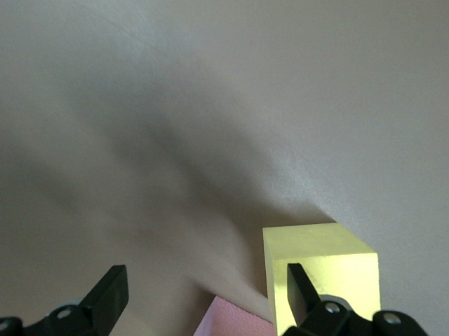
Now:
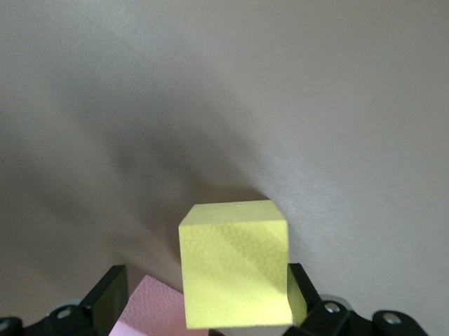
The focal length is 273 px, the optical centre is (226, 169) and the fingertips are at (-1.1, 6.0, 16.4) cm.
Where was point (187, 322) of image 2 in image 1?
out of view
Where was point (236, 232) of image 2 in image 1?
[329, 265]
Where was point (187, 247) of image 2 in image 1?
[281, 279]
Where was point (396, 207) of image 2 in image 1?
out of view
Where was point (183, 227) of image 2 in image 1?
[276, 260]
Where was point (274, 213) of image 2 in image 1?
[356, 242]
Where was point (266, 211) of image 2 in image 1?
[346, 239]
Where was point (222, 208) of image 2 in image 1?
[297, 234]
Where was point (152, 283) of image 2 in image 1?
[224, 305]
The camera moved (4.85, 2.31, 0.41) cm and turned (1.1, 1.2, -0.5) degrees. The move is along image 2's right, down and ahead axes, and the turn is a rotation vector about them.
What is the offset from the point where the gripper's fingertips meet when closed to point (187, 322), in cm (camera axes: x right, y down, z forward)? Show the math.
Match in image 1: out of view, so can't triangulate
Depth ≈ 14.9 cm
Right of the camera ≈ -2.1 cm
Down from the camera ≈ 8.5 cm
Offset = (right, down, depth) - fingertips = (-2.1, 8.5, 14.9) - (-1.1, 6.0, 16.4) = (-1.0, 2.5, -1.5) cm
Is that point where the fingertips would close? no
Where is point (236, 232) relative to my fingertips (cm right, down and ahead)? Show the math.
Match in image 1: (329, 265)
Lens distortion: small
Corrected for the turn = (329, 265) rotated by (-1.1, -1.2, 0.5) degrees = (322, 271)
Shift in x = 322 - 236 = 86 px
Pixels from centre = 322 - 226 = 96 px
Depth = (focal length · move right - pixels from centre · move ahead) / shift = (273 · 4.85 - 96 · 0.41) / 86 = (1324.05 - 39.36) / 86 = 1284.69 / 86 = 14.9 cm
Right of the camera = (x - centre x) · depth / focal length = (236 - 226) · 14.9 / 273 = 0.5 cm
Down from the camera = (y - centre y) · depth / focal length = (232 - 169) · 14.9 / 273 = 3.4 cm
Offset = (right, down, depth) - fingertips = (0.5, 3.4, 14.9) - (-1.1, 6.0, 16.4) = (1.6, -2.6, -1.5) cm
Is that point where the fingertips would close? no
